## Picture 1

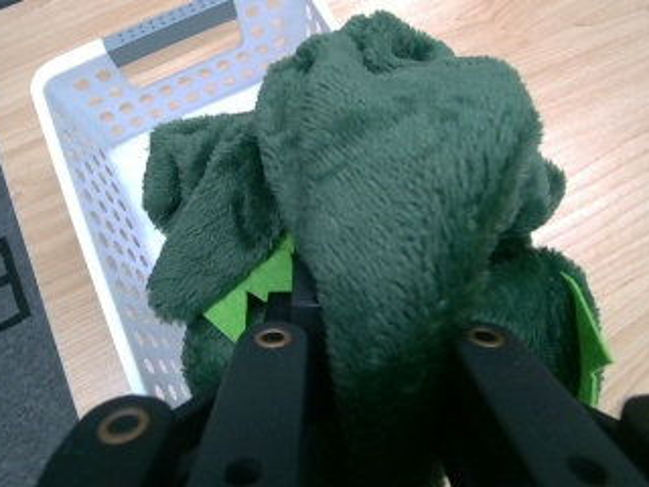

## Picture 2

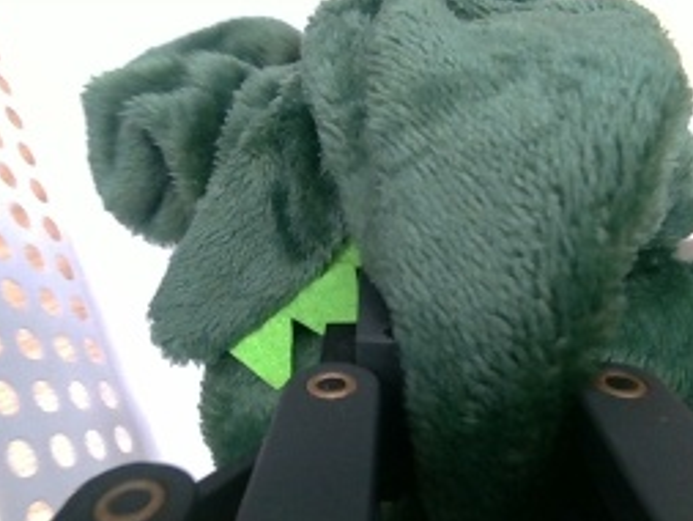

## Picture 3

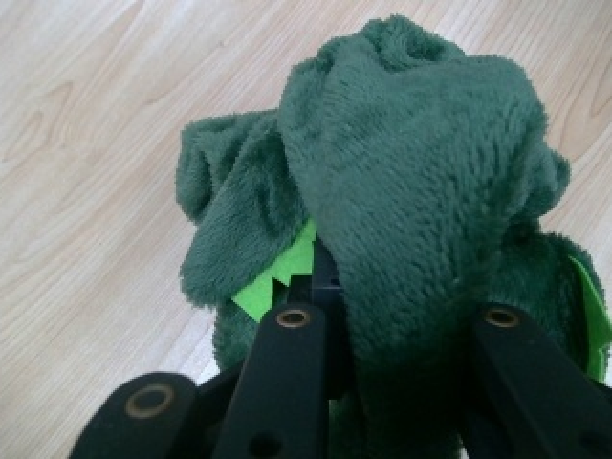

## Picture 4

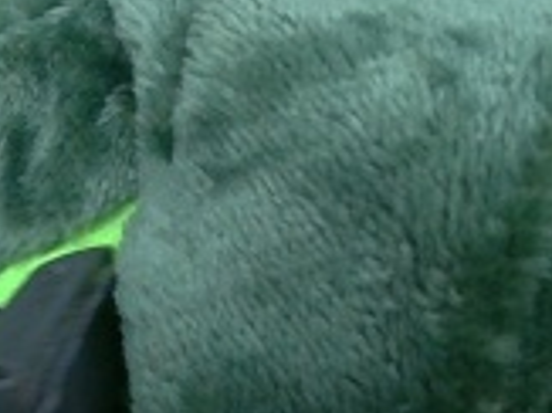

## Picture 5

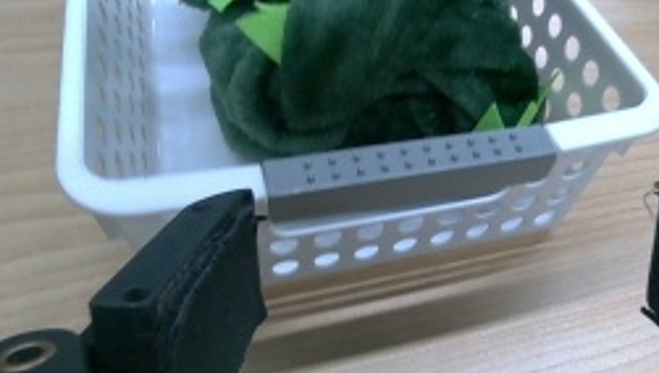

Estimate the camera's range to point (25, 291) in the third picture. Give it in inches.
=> 9.3 inches, roughly.
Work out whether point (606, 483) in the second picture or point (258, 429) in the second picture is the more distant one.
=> Point (258, 429) in the second picture sits farther back.
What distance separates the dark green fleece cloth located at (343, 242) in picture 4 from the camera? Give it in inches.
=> It's about 2.4 inches away.
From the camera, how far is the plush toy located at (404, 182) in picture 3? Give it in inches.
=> Maybe 2.8 inches.
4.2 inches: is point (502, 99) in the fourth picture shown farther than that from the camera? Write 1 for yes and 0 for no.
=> 0
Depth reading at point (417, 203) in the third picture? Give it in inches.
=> It's roughly 2.7 inches from the lens.
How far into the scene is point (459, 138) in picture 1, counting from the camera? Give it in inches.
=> Somewhere near 2.8 inches.
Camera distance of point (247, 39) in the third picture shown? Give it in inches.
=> It's roughly 10.1 inches from the lens.
